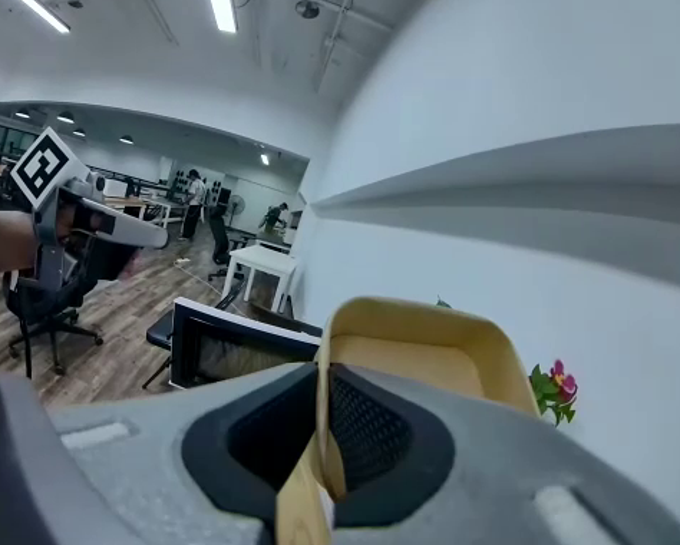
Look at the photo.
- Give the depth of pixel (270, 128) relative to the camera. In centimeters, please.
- Maybe 251.4 cm.
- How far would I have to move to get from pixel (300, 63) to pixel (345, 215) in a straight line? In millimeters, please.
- Approximately 2328 mm.
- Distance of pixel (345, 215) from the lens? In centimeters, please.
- The depth is 175.5 cm.
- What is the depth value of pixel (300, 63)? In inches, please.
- 83.2 in.
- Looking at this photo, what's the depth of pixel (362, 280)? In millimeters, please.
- I'd estimate 1159 mm.
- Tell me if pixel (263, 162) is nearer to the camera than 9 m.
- Yep
